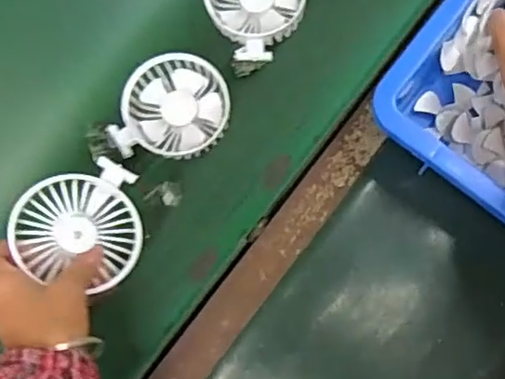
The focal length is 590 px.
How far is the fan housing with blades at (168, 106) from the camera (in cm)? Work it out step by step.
Opposite edges: (108, 127), (227, 127)
Real size ~ 10.5 cm
Size in the image = 227 - 108 = 119 px
Depth = focal length * real size / size in the image = 590 * 10.5 / 119 = 52.1 cm
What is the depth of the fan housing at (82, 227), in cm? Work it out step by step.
Opposite edges: (5, 234), (143, 234)
Real size ~ 10.6 cm
Size in the image = 143 - 5 = 138 px
Depth = focal length * real size / size in the image = 590 * 10.6 / 138 = 45.3 cm
